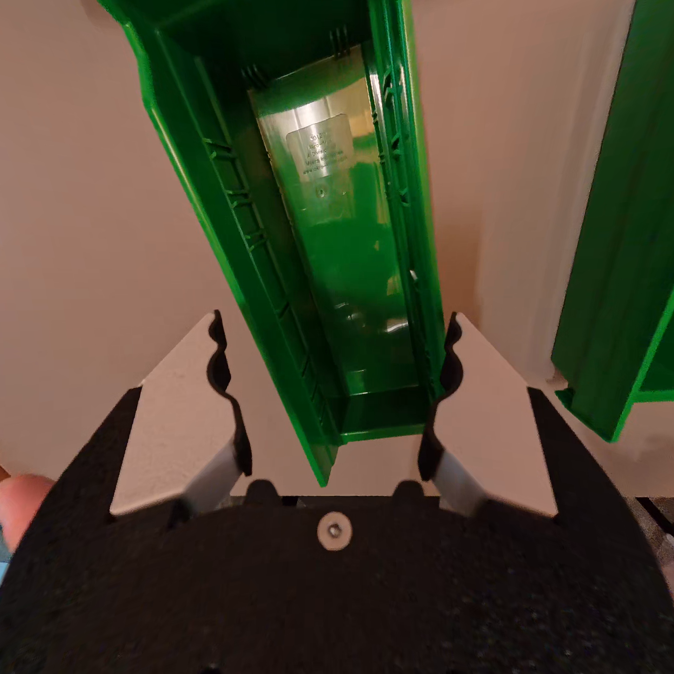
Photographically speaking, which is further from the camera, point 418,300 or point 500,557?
point 418,300

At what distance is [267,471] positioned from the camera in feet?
1.385

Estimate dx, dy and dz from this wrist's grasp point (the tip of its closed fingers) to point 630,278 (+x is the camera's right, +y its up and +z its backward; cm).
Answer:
(18.5, 2.2, -2.6)

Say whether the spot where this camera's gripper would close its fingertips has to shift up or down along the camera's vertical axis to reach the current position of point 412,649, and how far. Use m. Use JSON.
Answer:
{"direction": "down", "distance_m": 0.057}

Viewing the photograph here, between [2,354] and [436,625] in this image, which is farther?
[2,354]

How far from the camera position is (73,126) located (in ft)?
0.763

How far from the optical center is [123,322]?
32.0 centimetres

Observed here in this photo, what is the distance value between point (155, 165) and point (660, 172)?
1.138 ft

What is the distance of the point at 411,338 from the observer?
0.251 meters

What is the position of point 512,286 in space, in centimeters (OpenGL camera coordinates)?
(16.0, 4.6, -25.8)

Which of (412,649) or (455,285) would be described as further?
(455,285)

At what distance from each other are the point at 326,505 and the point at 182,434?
0.483 meters

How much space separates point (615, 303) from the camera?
19.2 centimetres

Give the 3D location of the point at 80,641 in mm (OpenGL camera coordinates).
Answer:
(-35, -42, -39)

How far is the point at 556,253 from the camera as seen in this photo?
241 mm

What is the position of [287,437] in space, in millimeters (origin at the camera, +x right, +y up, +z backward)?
(-67, -136, -384)

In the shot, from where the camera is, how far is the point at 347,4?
0.438 ft

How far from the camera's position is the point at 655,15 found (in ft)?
0.512

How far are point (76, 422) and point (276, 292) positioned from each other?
17.36 inches

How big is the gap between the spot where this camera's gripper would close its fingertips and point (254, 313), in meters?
0.046

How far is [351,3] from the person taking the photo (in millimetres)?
133

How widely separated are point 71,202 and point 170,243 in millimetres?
94

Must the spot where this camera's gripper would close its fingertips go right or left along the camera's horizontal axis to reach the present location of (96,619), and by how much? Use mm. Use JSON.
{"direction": "left", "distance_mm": 35}

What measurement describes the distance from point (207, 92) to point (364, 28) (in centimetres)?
9.1

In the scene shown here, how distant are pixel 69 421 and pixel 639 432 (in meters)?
0.739

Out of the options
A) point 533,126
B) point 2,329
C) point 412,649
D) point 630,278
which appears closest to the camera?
point 412,649

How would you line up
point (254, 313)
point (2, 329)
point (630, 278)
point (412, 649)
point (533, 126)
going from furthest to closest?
point (2, 329) → point (533, 126) → point (630, 278) → point (254, 313) → point (412, 649)
